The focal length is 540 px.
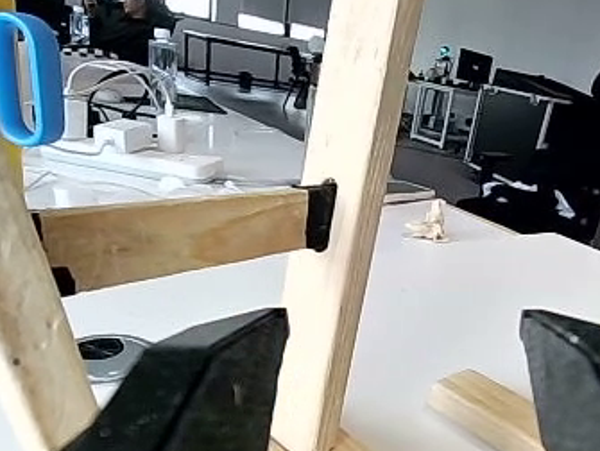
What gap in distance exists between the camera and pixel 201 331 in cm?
8.1

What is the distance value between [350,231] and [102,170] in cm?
60.6

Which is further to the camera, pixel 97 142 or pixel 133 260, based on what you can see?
pixel 97 142

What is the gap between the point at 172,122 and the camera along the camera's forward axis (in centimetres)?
81.6

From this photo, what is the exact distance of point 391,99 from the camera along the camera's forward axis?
227 mm

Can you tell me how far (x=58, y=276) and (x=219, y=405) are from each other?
0.110 m

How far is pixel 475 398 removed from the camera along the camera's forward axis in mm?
303

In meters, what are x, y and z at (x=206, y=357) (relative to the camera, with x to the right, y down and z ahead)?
(-0.012, 0.017, 0.072)

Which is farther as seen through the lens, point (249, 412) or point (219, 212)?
point (219, 212)

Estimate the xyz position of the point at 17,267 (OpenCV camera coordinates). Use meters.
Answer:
(-0.069, 0.011, 0.150)

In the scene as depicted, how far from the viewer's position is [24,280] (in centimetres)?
15.1

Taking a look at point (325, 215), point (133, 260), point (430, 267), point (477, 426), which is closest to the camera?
point (133, 260)

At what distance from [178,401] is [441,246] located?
0.601m

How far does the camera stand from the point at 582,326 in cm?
7.5

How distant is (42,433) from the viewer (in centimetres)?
15.8

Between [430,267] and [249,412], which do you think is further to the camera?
[430,267]

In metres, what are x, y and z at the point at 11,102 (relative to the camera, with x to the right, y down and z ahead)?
(-0.226, -0.095, 0.500)

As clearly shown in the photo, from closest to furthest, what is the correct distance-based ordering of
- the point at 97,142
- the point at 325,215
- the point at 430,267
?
the point at 325,215
the point at 430,267
the point at 97,142

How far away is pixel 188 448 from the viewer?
62 millimetres

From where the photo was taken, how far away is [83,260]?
170 millimetres

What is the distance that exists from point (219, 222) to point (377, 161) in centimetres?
7.1

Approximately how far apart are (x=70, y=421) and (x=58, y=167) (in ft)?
2.173
